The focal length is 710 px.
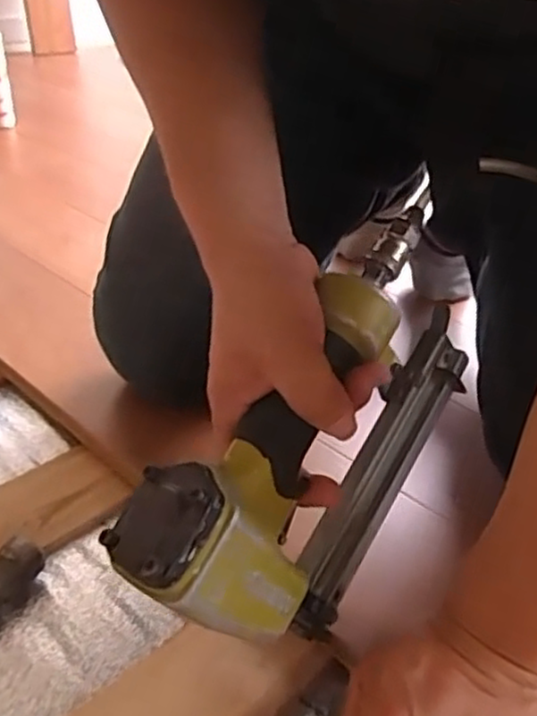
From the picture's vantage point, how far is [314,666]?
44.2cm

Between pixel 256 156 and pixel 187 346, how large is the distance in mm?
216

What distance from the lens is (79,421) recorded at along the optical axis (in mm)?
638

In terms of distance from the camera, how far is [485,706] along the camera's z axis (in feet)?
1.19

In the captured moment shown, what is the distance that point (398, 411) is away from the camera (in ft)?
1.49

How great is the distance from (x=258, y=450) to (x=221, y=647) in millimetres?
154

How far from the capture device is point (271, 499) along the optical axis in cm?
36.4

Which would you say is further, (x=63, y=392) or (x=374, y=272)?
(x=63, y=392)

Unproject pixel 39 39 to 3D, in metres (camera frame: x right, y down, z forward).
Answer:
(-0.699, -0.972, 2.166)

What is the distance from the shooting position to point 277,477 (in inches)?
14.40

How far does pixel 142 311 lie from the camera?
57.8cm

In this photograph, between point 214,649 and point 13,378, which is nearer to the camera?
point 214,649

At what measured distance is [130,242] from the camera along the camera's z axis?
0.59 meters

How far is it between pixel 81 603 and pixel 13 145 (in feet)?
4.01

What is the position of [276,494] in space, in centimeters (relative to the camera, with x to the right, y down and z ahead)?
(0.4, 7.0, 36.6)

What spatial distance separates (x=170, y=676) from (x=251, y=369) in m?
0.20

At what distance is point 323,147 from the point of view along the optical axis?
611mm

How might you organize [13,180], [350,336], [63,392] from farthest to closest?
[13,180] > [63,392] > [350,336]

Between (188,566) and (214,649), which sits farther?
(214,649)

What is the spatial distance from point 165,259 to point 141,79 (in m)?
0.19

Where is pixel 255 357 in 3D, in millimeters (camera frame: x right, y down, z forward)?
(-6, 0, 355)

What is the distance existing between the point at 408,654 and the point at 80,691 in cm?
19.8

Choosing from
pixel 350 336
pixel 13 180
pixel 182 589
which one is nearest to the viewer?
pixel 182 589
